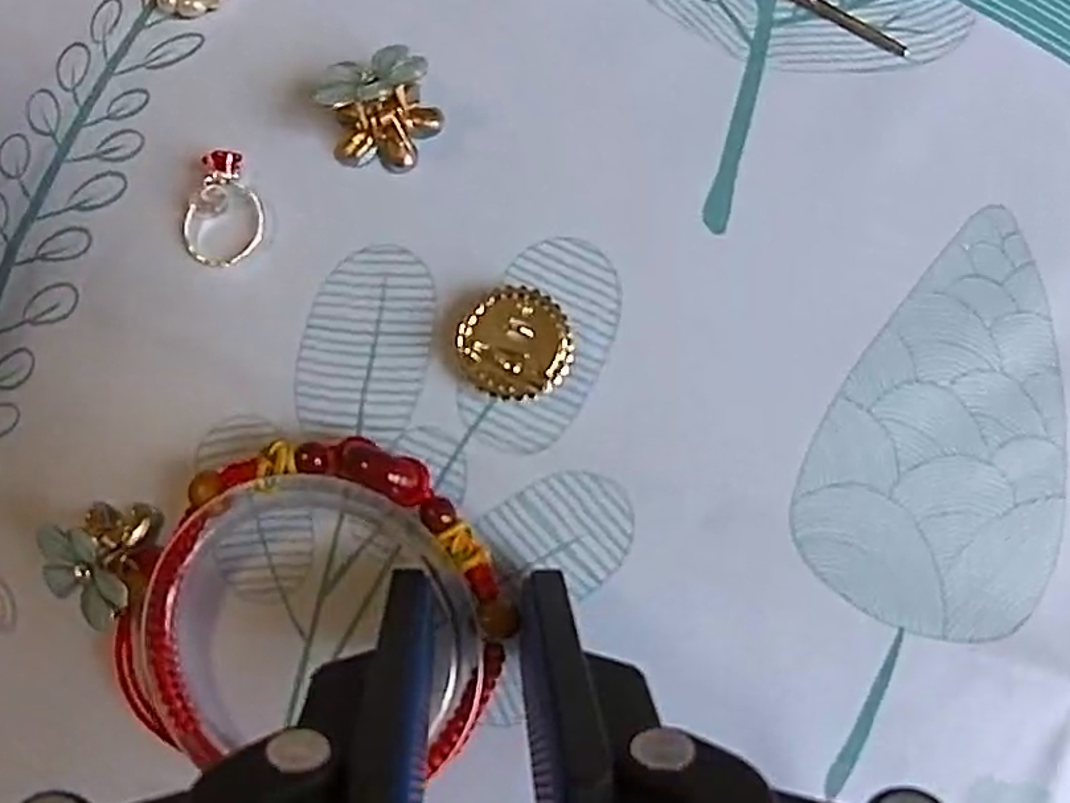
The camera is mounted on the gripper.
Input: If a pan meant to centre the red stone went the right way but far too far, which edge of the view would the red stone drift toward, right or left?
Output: right
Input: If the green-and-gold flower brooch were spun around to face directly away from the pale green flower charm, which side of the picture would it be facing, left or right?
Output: right
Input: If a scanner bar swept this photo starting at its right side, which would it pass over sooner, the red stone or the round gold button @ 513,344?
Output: the round gold button
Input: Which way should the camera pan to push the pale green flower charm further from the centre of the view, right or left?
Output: right
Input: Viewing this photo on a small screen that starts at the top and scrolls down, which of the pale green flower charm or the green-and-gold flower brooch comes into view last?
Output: the pale green flower charm
